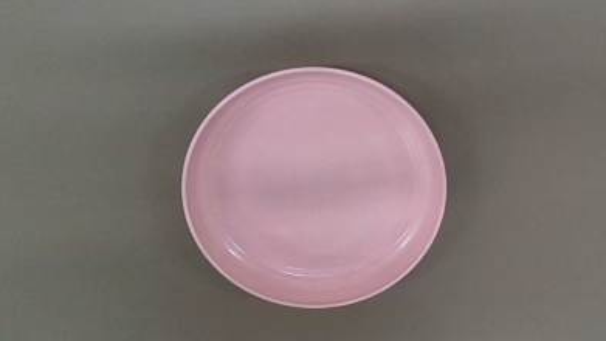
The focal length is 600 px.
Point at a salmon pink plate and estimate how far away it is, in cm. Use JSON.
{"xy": [315, 186], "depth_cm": 47.1}
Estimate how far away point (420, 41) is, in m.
0.436
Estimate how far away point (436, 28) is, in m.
0.434
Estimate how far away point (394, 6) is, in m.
0.425
